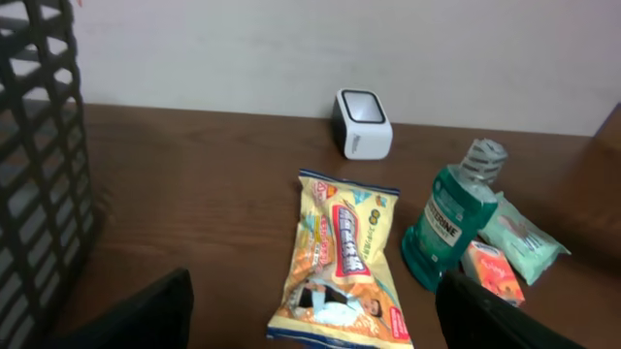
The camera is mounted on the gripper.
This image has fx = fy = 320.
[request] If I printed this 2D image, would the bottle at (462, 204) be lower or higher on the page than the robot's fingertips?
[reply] Higher
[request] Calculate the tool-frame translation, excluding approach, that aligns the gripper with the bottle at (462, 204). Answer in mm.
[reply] 145mm to the right, 87mm down
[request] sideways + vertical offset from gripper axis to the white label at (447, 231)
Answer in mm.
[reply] 140mm to the right, 123mm down
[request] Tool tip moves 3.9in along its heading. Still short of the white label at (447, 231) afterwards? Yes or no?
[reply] Yes
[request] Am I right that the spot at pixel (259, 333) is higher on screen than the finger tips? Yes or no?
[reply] No
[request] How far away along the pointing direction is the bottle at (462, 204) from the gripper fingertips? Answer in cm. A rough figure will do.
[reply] 19cm
